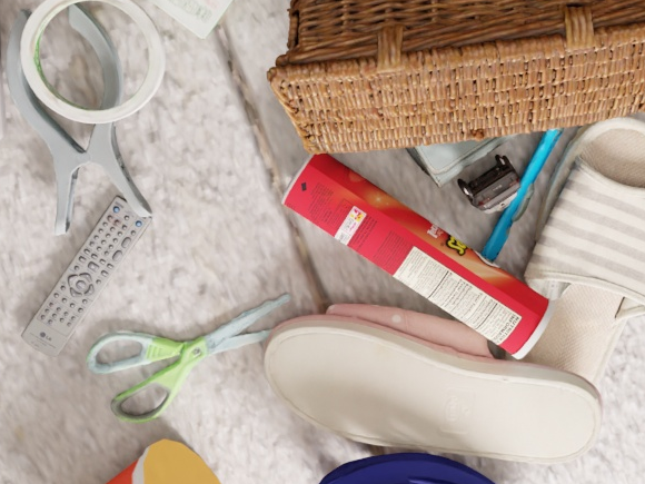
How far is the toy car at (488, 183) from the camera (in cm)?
76.2
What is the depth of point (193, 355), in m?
0.80
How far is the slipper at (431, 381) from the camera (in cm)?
81.6
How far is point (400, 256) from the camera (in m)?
0.74
